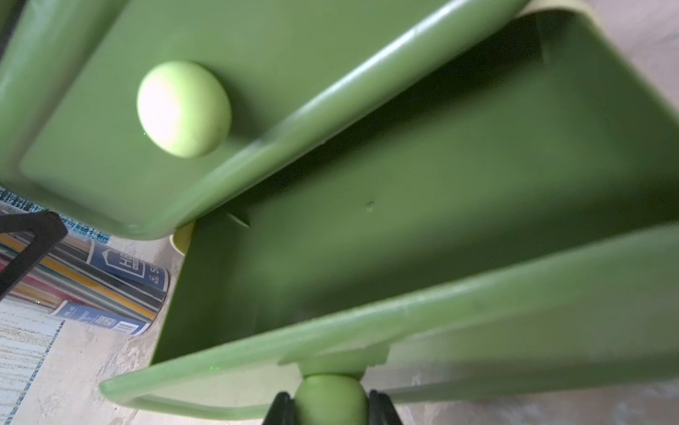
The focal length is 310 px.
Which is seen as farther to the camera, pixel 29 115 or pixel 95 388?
pixel 95 388

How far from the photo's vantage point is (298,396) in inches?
3.49

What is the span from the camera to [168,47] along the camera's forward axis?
0.086 metres

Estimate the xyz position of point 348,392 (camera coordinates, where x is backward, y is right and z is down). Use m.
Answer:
(-0.088, 0.003, 0.048)

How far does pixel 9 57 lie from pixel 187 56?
49mm

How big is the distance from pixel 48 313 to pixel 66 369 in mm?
184

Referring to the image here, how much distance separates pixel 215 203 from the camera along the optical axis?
0.137 metres

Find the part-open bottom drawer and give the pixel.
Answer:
(495, 292)

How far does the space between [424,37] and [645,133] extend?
0.207 feet

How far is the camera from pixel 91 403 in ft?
0.968

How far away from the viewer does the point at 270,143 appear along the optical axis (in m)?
0.110

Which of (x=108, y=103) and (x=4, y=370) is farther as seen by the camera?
(x=4, y=370)

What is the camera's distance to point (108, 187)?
125 millimetres

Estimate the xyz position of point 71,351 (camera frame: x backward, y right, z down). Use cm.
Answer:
(-38.8, -34.8, 16.9)

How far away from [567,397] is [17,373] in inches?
27.78

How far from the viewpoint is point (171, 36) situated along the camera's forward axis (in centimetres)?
8.3

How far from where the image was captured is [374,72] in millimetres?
90

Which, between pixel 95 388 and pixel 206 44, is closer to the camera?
pixel 206 44
